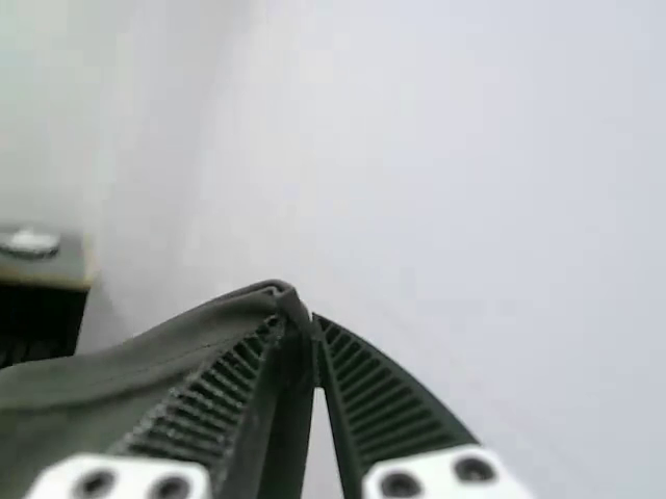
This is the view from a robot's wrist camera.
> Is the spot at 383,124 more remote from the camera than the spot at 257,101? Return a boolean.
false
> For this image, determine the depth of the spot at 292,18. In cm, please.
about 76.8cm
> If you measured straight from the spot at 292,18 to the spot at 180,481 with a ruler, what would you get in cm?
about 80.3cm
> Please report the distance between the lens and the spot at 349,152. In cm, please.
about 66.2cm
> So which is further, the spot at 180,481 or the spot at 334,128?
the spot at 334,128
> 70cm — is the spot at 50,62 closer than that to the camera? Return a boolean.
false
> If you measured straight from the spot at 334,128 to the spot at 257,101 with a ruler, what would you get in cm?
about 21.0cm
